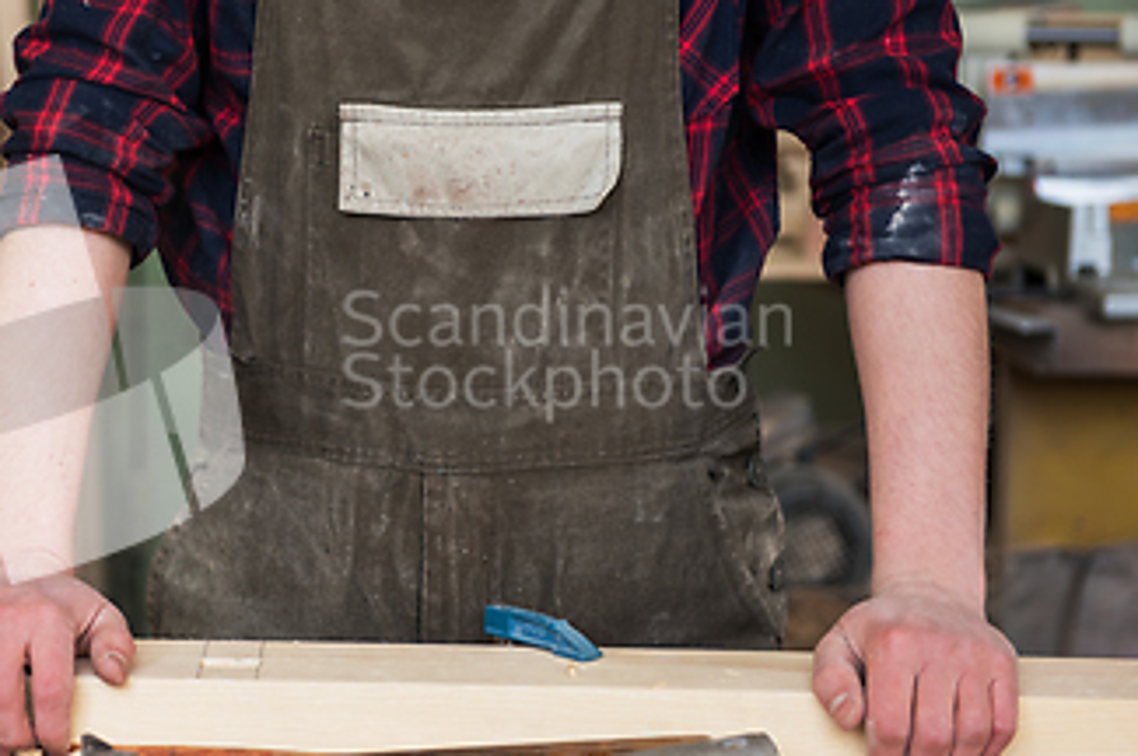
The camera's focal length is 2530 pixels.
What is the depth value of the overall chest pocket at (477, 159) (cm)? 149.4
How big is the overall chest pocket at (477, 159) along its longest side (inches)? 6.4
